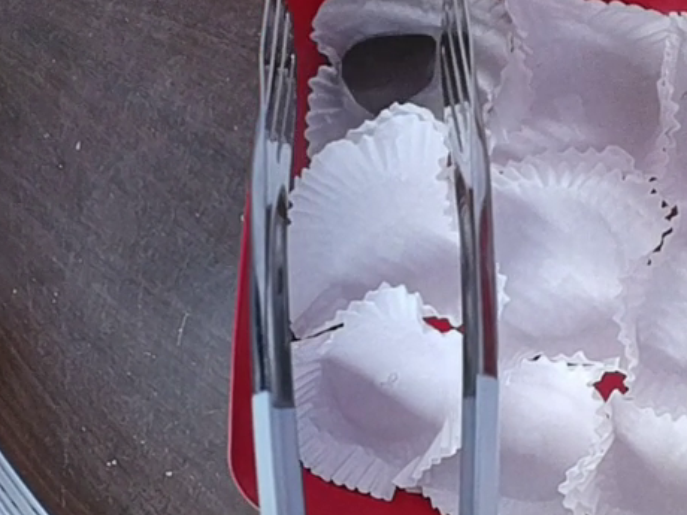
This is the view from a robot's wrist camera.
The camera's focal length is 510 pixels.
Point (623, 514) sits 14.1 centimetres from the camera.
Relative to the camera, point (427, 76) sits at a depth of 16.4 centimetres.
Point (115, 435) lies at roughly 27.2 centimetres from the camera.
The straight-line distance between point (378, 479) and point (296, 226) is 9.7 centimetres.
Comparing how far point (296, 226) and point (18, 511) are from the camera, the nearer is point (296, 226).
The distance from point (300, 327) to point (18, 511) is 38.8 centimetres.
